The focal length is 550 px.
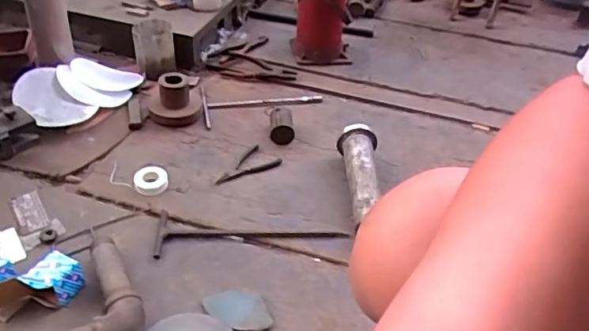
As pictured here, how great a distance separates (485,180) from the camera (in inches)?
10.65

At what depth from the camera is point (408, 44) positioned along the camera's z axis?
184.0 centimetres

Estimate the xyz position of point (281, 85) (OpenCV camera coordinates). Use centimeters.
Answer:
(-3.6, -22.4, 152.2)

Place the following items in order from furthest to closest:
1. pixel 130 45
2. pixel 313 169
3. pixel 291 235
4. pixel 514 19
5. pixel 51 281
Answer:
pixel 514 19, pixel 130 45, pixel 313 169, pixel 291 235, pixel 51 281

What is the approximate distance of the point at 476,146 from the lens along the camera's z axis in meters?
1.29

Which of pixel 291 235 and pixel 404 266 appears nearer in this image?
pixel 404 266

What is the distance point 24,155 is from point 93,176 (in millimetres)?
170

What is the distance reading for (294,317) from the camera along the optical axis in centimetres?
86.5

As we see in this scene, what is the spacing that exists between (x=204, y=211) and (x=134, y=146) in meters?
0.28

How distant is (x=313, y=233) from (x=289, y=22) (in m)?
1.16

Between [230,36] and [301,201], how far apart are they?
0.89 meters

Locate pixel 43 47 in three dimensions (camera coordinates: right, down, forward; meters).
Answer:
(-0.636, -0.298, 1.385)

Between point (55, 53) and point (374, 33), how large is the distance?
1.04 meters

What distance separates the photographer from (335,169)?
1.19m

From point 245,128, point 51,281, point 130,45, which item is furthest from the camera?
point 130,45

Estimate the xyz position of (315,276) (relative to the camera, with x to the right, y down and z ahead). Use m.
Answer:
(0.036, 0.191, 0.935)

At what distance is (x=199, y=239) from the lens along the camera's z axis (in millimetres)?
989

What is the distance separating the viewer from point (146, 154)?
1185 mm

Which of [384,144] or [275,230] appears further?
[384,144]

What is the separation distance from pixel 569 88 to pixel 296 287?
0.68m

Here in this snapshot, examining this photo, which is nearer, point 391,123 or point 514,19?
point 391,123

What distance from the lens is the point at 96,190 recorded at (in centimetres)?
108.8

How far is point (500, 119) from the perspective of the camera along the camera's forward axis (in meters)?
1.43
